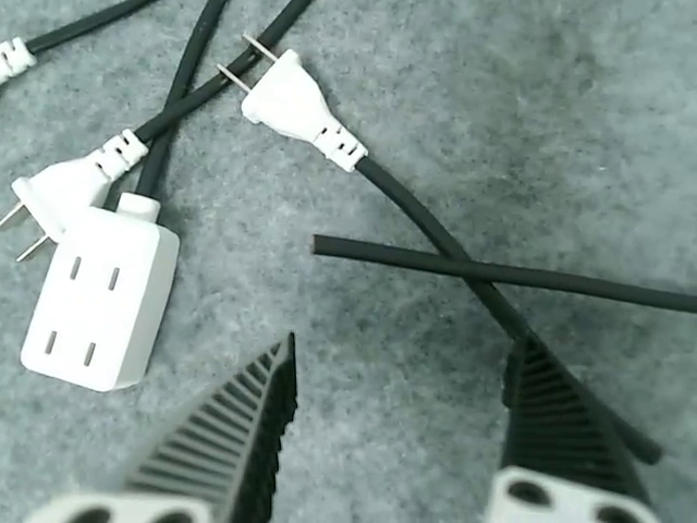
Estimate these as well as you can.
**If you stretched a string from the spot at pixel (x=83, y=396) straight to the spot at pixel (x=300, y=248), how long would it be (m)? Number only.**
0.083

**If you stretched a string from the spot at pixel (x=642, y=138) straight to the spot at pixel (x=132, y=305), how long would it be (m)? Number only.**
0.159

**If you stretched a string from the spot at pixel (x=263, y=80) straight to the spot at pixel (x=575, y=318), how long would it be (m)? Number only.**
0.118

